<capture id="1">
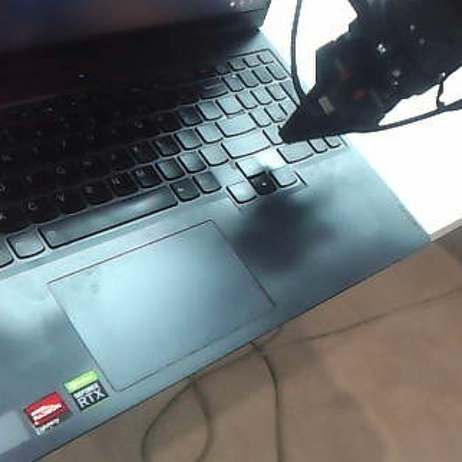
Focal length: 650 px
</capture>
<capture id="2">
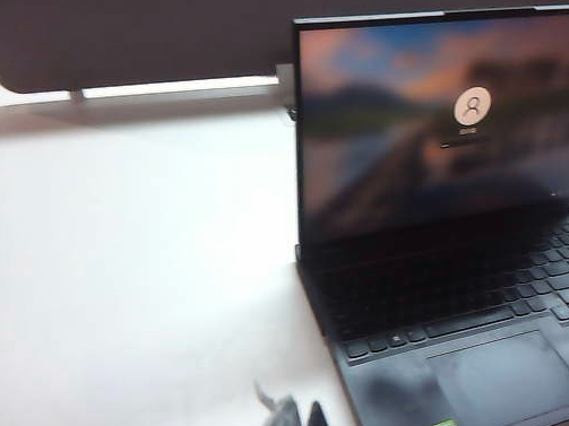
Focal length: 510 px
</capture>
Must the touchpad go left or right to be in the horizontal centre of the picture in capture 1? right
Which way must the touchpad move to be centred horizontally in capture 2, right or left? left
